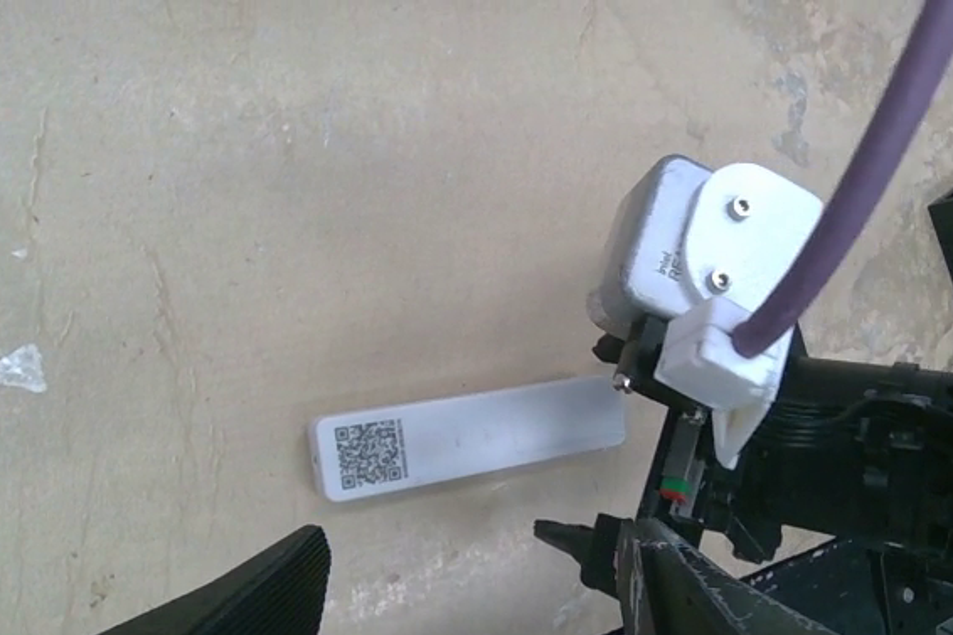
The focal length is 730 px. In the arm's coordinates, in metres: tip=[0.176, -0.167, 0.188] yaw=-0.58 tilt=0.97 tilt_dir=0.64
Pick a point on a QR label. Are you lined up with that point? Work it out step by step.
QR label: at (369, 442)
Where the gripper would land if lowered straight down: (318, 485)
Error right in the image ≈ 0.020 m
Error up in the image ≈ 0.018 m
Image right, in the arm's axes = (cos(yaw), sin(yaw)) = (cos(-0.58), sin(-0.58)) = (0.836, -0.548)
Image up, in the arm's axes = (-sin(yaw), cos(yaw)) = (0.548, 0.836)
Move = error right * image right + error up * image up = 0.020 * (0.836, -0.548) + 0.018 * (0.548, 0.836) = (0.027, 0.004) m
Target = tip + move = (0.176, -0.167) + (0.027, 0.004) = (0.203, -0.163) m
Distance to move = sqrt(0.027^2 + 0.004^2) = 0.027 m
Lined up (within 0.02 m)? 0.027 >= 0.02, so no
